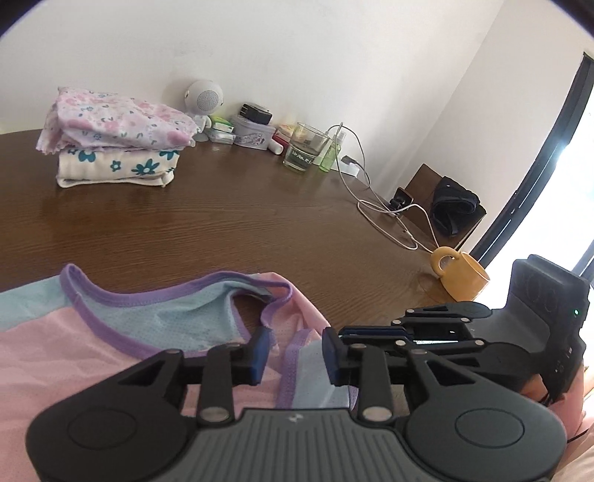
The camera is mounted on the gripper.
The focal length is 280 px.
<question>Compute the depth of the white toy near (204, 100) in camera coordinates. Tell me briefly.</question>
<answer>The depth of the white toy near (204, 100) is 46.3 cm.</answer>
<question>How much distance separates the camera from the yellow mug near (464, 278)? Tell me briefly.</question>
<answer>The depth of the yellow mug near (464, 278) is 48.2 cm.</answer>
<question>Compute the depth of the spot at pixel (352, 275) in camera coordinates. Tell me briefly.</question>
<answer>The estimated depth of the spot at pixel (352, 275) from the camera is 37.5 cm.</answer>
